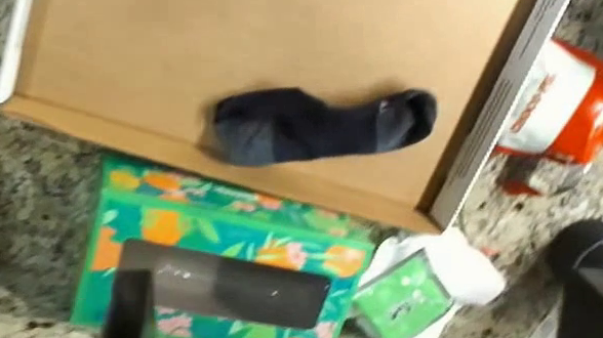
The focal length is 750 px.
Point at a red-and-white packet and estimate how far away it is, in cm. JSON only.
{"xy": [562, 102], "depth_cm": 62.7}
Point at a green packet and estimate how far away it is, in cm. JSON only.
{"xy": [402, 301], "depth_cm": 70.8}
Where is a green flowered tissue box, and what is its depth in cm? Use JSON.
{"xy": [218, 267], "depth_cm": 60.6}
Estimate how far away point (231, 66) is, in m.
0.62
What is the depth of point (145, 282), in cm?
15.6
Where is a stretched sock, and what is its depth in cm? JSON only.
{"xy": [320, 125], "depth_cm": 63.9}
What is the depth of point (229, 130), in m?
0.63
